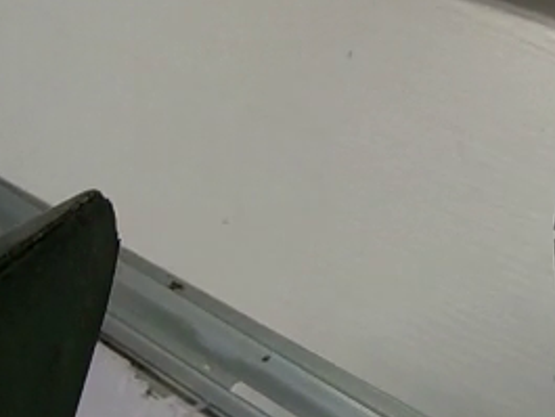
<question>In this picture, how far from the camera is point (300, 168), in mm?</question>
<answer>I'd estimate 391 millimetres.</answer>
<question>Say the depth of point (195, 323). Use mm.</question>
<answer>Maybe 421 millimetres.</answer>
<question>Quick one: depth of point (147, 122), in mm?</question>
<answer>435 millimetres.</answer>
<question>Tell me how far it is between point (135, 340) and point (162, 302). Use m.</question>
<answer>Just about 0.025 metres.</answer>
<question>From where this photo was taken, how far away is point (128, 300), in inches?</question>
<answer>Close to 17.4 inches.</answer>
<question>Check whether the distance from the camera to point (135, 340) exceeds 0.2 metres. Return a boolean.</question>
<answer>true</answer>
